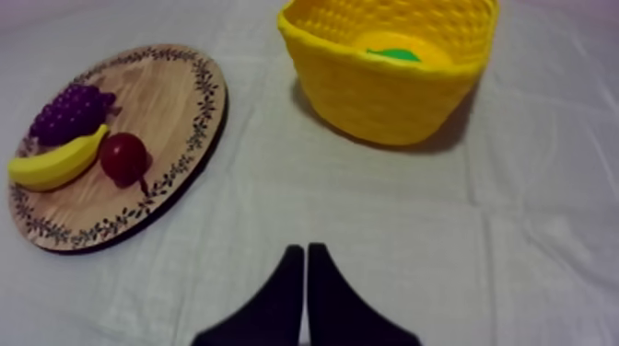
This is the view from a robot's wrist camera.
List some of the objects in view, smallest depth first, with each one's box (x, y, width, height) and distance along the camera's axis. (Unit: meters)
yellow basket: [278, 0, 220, 145], 0.246 m
red toy cherry: [99, 133, 49, 54], 0.290 m
yellow toy banana: [8, 124, 101, 67], 0.293 m
purple toy grapes: [29, 84, 87, 62], 0.332 m
round wooden plate: [9, 45, 218, 207], 0.373 m

